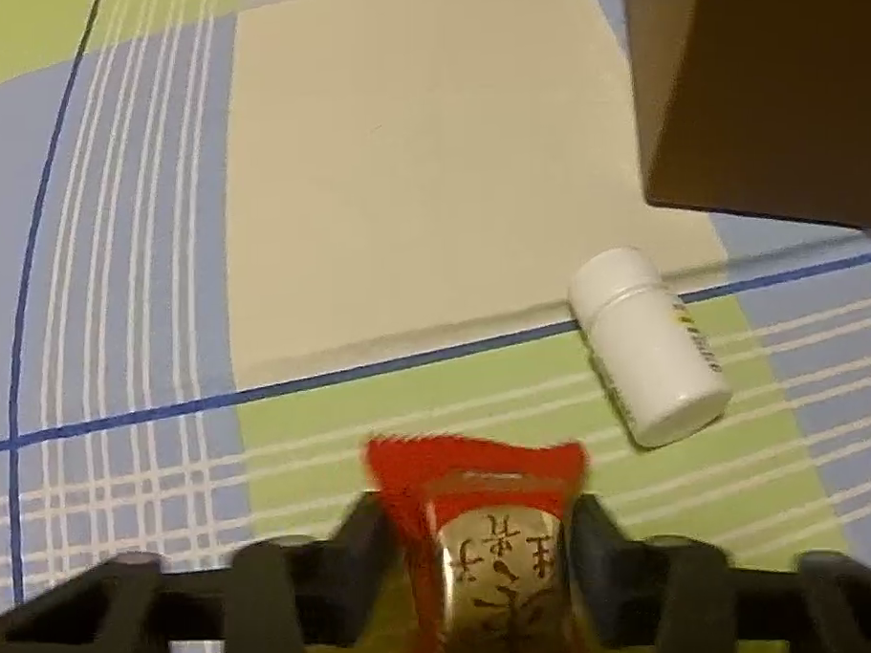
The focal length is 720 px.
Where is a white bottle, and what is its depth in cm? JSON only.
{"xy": [666, 383], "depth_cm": 16.4}
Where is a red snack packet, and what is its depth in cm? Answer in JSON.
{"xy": [475, 509], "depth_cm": 13.7}
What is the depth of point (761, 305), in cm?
19.7
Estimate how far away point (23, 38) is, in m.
0.258
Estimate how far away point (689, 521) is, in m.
0.167
